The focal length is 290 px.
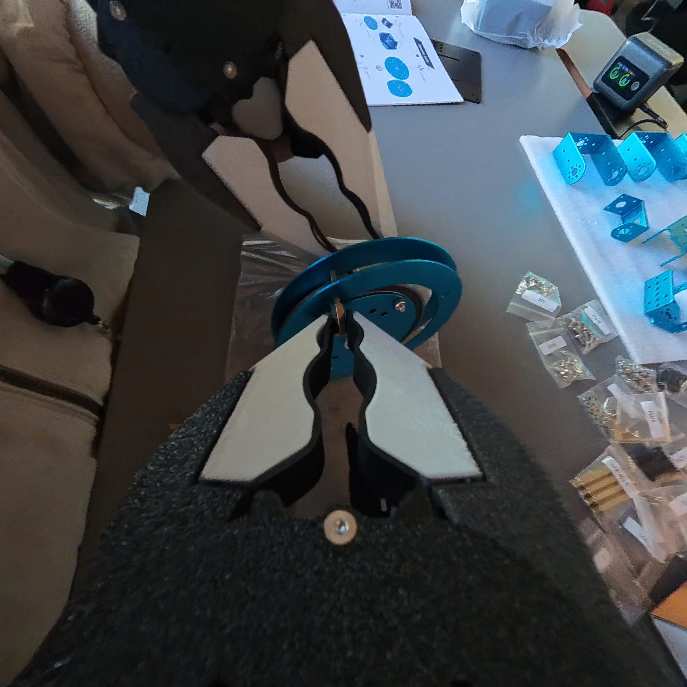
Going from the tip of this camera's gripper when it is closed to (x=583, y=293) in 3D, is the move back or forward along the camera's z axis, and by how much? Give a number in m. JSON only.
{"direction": "forward", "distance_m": 0.142}

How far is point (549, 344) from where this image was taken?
0.872ft

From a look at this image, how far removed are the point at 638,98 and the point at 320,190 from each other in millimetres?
504

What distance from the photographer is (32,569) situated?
15.2 centimetres

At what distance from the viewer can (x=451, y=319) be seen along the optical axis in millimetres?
264

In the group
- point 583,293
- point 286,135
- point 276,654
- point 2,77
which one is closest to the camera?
point 276,654

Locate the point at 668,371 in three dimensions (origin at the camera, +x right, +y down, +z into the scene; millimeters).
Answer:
(302, 26, 268)

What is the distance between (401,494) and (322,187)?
1.024ft

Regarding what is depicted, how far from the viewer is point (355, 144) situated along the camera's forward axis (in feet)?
0.44

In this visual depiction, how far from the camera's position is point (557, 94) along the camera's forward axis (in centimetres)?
43.3

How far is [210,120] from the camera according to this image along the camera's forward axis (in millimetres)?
136

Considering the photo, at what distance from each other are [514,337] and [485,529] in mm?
250

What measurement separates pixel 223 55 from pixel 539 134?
44.5cm

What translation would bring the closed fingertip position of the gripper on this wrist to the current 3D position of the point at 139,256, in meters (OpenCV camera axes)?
(-0.174, -0.059, 0.095)

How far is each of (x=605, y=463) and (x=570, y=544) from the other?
247 millimetres

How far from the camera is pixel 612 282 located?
301 mm

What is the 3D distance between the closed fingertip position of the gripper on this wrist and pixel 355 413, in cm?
9.9

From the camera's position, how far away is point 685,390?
262 millimetres

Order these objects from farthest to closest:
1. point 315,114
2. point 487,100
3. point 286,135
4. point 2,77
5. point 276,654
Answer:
point 487,100, point 2,77, point 286,135, point 315,114, point 276,654

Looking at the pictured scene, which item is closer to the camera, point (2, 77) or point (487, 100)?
point (2, 77)

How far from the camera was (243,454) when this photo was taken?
6.8cm

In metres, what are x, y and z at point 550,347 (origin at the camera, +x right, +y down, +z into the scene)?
(0.190, 0.004, 0.265)

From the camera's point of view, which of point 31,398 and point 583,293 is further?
point 583,293

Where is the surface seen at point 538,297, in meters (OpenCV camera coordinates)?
(0.184, -0.043, 0.273)

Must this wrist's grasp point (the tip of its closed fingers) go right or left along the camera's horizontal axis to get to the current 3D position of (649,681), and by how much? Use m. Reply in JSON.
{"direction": "right", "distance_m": 0.042}

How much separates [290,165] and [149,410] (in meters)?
0.27

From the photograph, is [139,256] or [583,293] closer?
[139,256]
